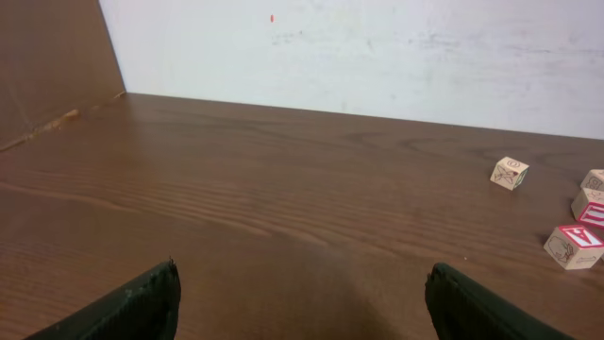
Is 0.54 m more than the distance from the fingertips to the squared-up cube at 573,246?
yes

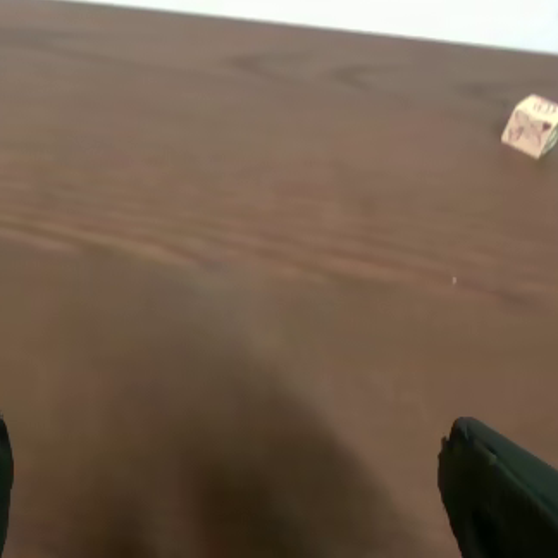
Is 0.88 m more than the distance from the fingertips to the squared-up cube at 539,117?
yes

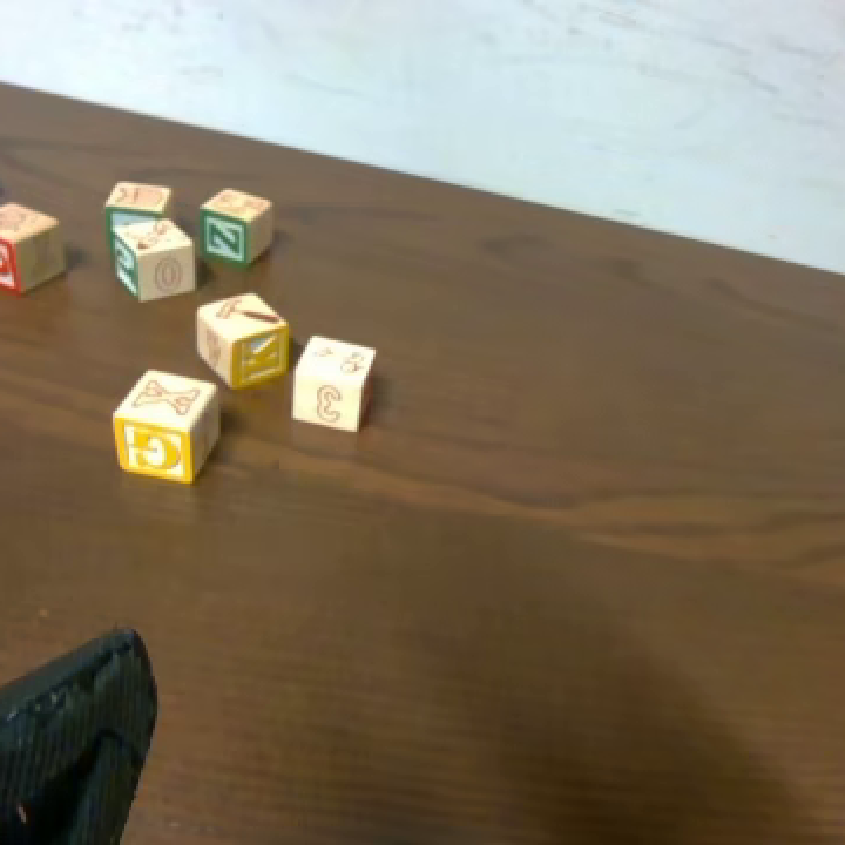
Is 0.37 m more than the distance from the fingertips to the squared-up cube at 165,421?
yes

